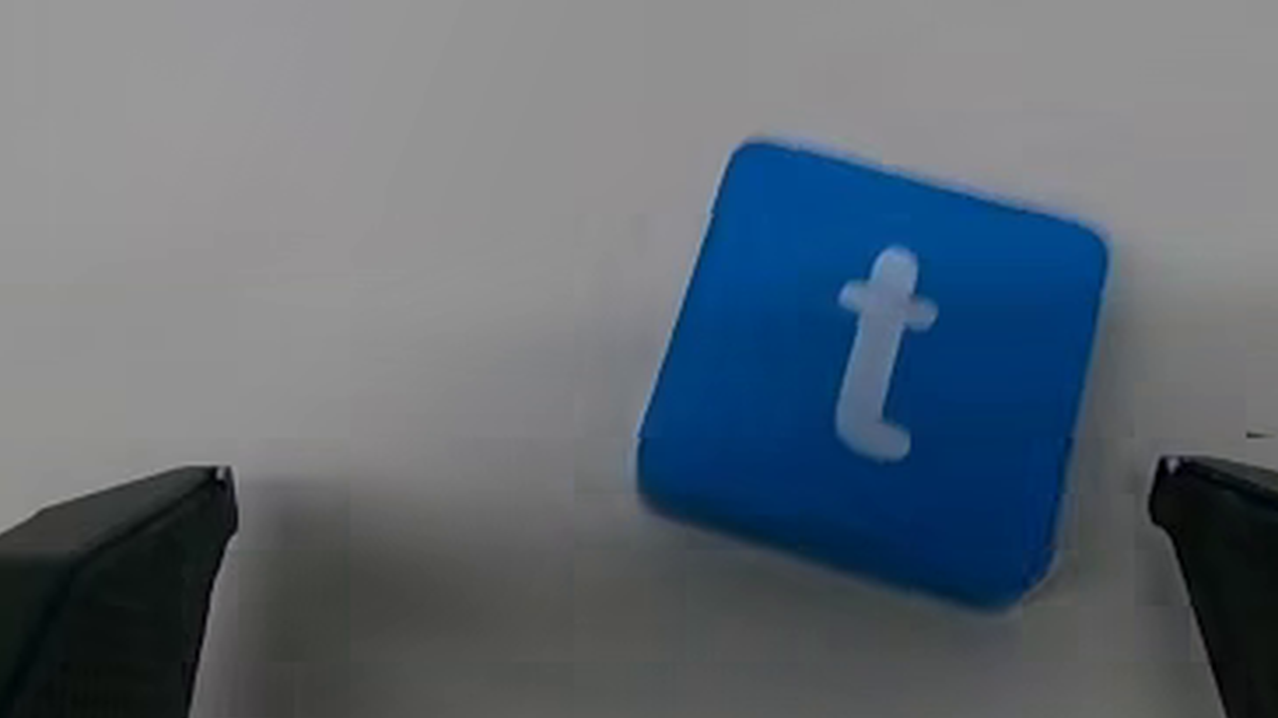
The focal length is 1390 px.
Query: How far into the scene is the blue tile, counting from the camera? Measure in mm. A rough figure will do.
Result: 103
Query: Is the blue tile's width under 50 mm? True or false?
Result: true
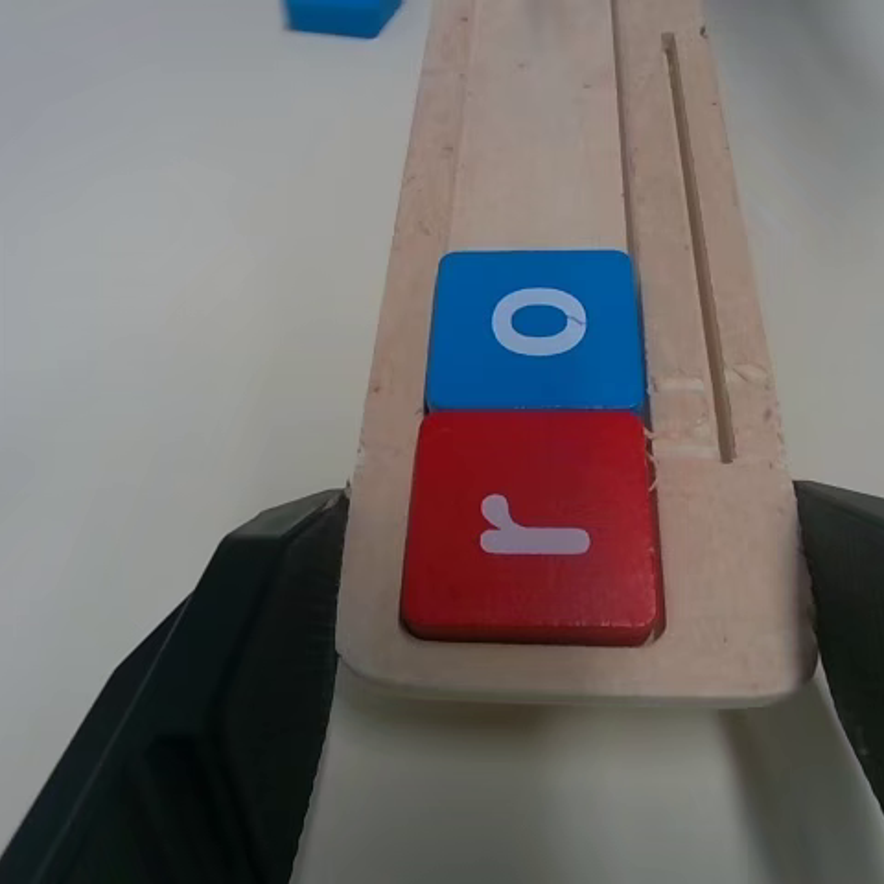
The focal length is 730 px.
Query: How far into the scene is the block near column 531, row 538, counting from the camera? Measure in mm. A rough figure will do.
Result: 89
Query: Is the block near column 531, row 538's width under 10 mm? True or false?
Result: false
